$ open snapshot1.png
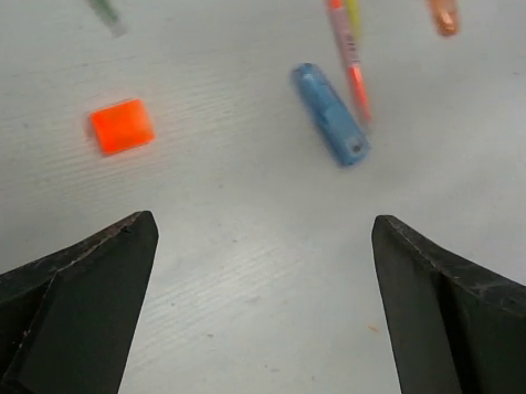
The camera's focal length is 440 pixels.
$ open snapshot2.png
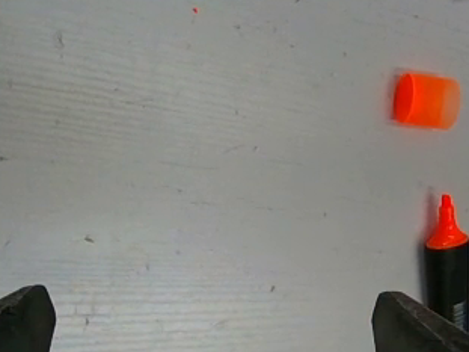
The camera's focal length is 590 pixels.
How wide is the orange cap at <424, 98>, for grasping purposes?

2.7 centimeters.

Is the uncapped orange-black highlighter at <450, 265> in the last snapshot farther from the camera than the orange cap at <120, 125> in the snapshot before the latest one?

Yes.

